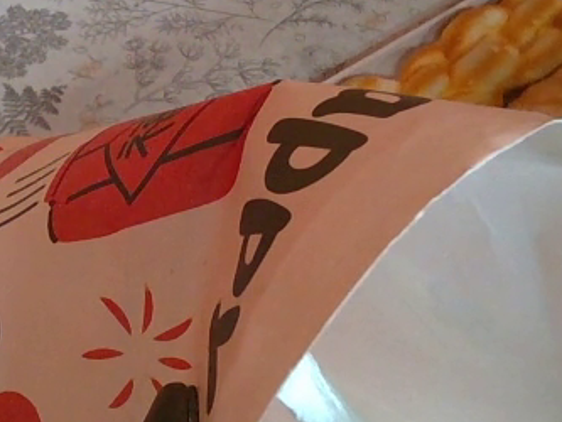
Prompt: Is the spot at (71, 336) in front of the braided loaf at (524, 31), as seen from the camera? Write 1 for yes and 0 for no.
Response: 1

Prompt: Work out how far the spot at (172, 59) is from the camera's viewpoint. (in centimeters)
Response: 41.2 cm.

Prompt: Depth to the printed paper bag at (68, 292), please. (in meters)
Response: 0.140 m.

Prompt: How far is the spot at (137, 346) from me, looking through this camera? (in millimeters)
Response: 124 mm.

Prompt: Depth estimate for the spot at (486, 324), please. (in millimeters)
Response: 152 mm.

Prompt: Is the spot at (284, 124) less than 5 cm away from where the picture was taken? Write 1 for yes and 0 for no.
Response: 0

